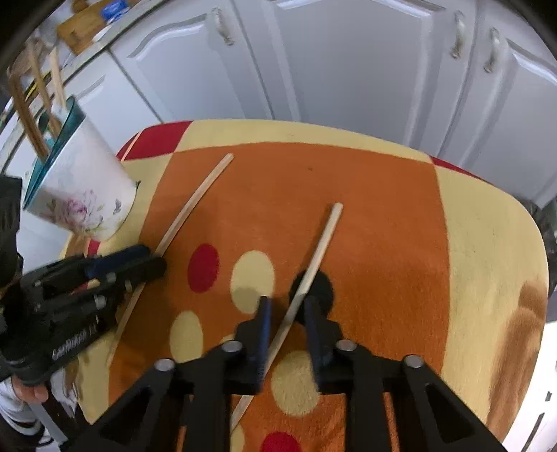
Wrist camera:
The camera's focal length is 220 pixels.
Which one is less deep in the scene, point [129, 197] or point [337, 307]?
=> point [337, 307]
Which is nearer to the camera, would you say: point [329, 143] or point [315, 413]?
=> point [315, 413]
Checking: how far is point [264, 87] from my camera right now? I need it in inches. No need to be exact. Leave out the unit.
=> 18
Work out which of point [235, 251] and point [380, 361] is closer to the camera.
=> point [380, 361]
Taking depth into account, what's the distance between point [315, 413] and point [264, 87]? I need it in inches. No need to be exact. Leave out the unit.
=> 23
